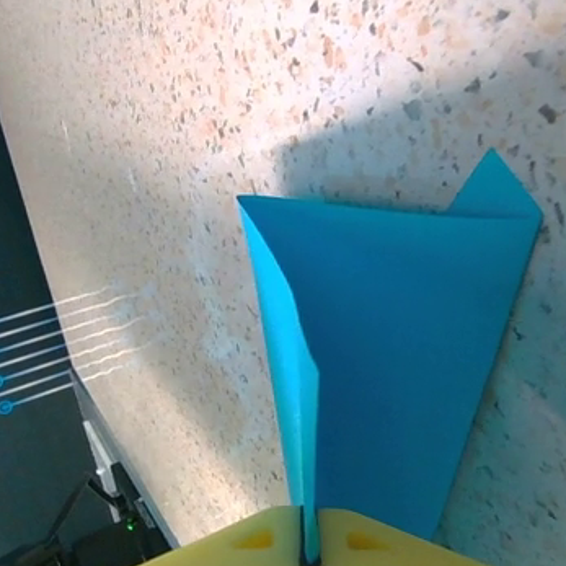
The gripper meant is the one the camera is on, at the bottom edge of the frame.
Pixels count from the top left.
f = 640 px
[INFO] the teal paper @ column 390, row 348 distance from viewpoint: 109 mm.
[INFO] the teal paper @ column 390, row 348 horizontal side vs hand: Right.
[INFO] up/down move to align with the teal paper @ column 390, row 348 (tool frame): Up 17 mm.
